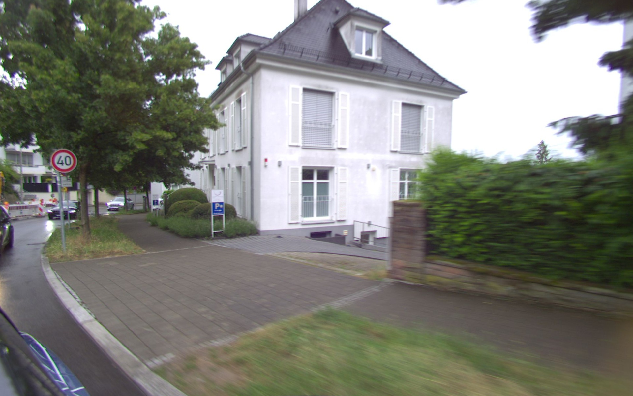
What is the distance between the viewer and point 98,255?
884 centimetres

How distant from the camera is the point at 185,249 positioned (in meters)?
9.55

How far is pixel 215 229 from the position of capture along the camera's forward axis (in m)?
11.9

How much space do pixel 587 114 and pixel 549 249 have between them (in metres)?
2.64

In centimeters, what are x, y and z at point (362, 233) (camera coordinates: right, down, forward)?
(233, 161, 1497)

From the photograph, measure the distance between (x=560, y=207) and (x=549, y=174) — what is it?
0.46m

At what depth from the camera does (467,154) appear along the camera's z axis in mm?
5734

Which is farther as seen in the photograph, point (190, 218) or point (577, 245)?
point (190, 218)

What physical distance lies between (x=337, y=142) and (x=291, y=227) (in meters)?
3.95

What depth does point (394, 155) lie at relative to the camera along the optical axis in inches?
599

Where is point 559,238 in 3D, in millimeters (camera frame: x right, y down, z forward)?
(3290, 534, 4370)

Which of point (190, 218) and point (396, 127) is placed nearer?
point (190, 218)

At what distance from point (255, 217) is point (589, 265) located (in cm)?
1047

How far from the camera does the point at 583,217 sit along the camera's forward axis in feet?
13.7

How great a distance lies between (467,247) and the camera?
5.25 meters

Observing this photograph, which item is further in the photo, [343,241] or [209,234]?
[343,241]

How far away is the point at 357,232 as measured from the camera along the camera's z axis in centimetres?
1450

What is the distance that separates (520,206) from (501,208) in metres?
0.26

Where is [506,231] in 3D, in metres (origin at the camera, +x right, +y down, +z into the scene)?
(2.85, 0.50, 4.80)

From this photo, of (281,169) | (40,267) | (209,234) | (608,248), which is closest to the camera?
(608,248)

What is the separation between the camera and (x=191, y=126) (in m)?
10.3

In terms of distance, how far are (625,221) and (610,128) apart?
207cm

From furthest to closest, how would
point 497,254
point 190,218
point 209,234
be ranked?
point 190,218 > point 209,234 > point 497,254
